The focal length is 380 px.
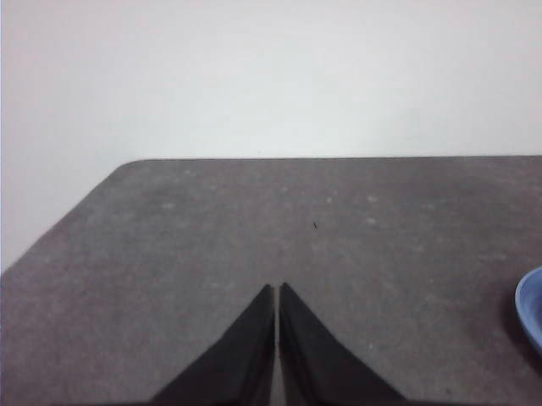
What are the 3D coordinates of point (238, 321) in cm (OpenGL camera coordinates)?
(-1.0, -3.0, -9.6)

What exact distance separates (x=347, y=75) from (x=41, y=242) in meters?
0.533

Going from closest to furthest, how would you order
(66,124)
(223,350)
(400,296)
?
(223,350) < (400,296) < (66,124)

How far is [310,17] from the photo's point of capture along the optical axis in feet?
2.089

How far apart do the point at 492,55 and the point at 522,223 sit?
325mm

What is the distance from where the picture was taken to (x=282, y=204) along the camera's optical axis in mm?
562

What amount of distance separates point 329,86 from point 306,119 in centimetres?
7.0

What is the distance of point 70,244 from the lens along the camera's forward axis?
0.463 metres

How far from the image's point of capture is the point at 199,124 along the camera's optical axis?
0.714 meters

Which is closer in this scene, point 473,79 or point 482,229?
point 482,229

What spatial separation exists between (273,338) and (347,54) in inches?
25.11

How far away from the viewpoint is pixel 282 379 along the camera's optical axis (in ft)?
0.941

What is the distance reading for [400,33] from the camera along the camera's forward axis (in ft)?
2.120

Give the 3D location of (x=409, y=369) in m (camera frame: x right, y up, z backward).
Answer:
(0.101, -0.127, -0.296)

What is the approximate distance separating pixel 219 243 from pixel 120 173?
0.318 m

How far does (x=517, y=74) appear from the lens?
67.4cm

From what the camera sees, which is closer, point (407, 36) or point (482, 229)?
point (482, 229)

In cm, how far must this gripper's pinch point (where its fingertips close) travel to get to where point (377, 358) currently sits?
21.9

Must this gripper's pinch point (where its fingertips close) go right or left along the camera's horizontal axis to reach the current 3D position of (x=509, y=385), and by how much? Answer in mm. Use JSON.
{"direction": "right", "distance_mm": 169}

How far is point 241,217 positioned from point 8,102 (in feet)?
1.673

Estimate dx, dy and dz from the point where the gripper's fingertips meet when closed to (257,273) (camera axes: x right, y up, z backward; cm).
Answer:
(-2.2, -4.5, -28.4)

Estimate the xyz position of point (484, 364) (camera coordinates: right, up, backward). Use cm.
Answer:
(16.0, -12.5, -29.9)

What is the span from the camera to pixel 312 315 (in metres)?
0.100

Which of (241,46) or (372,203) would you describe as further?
(241,46)

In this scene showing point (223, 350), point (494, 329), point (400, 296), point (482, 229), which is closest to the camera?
point (223, 350)

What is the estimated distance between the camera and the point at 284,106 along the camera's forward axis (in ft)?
2.296

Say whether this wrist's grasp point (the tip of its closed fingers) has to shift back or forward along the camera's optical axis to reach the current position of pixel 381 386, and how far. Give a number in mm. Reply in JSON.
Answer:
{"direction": "back", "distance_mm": 53}
